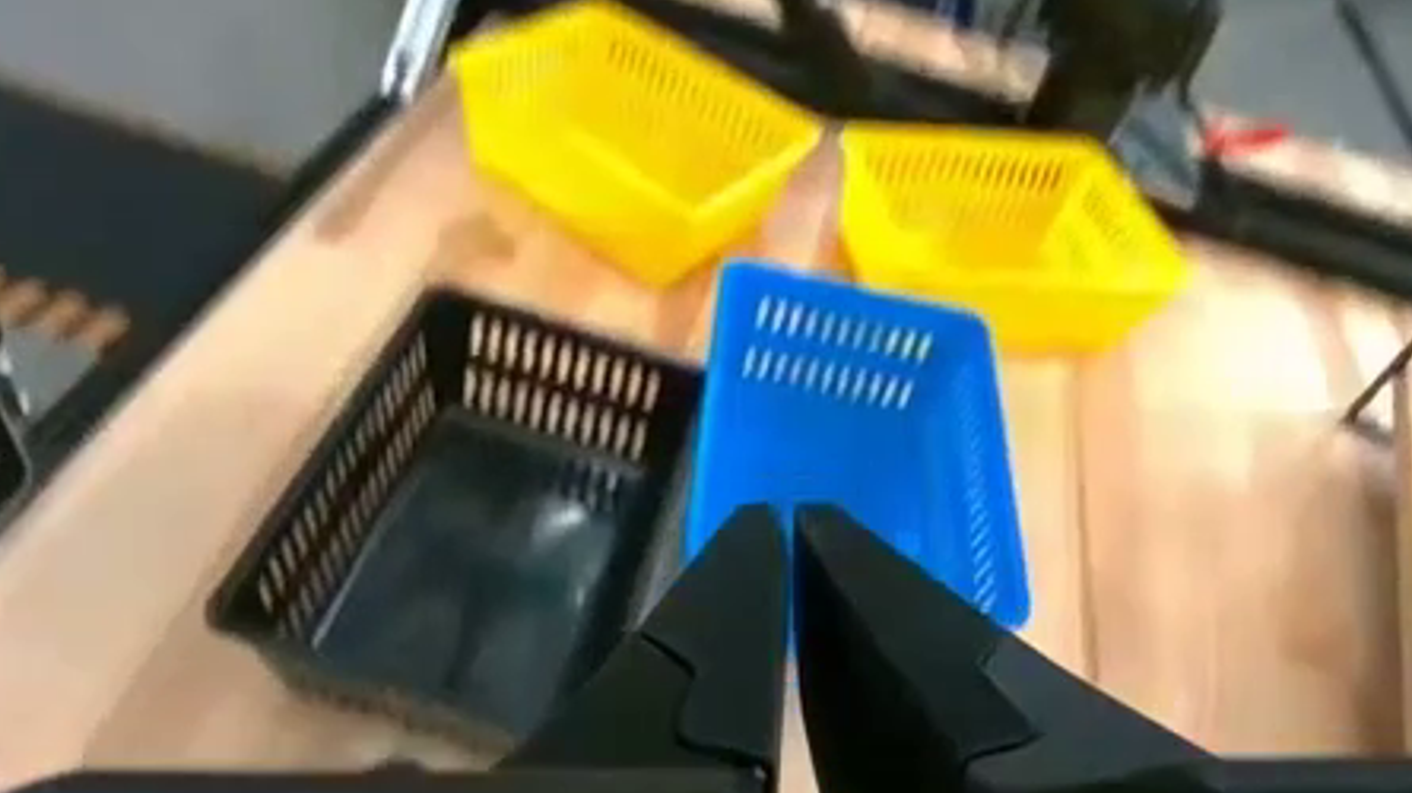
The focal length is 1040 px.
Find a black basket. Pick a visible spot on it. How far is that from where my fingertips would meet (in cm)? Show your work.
Where the fingertips would meet: at (809, 562), depth ~ 10.9 cm
Black basket: at (433, 591), depth ~ 34.6 cm
Ahead = object depth - fingertip depth = 34.6 - 10.9 = 23.7 cm
Right of the fingertips ~ -10.2 cm
Down from the fingertips ~ 5.0 cm
Distance = sqrt(ahead**2 + right**2 + down**2) = sqrt(23.7**2 + (-10.2)**2 + 5.0**2) = 26.3 cm
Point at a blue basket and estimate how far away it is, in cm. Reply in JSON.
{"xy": [855, 420], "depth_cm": 44.4}
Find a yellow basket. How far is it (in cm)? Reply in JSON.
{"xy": [642, 141], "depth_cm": 56.0}
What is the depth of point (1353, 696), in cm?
39.6
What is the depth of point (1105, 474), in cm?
45.4
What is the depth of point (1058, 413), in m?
0.477
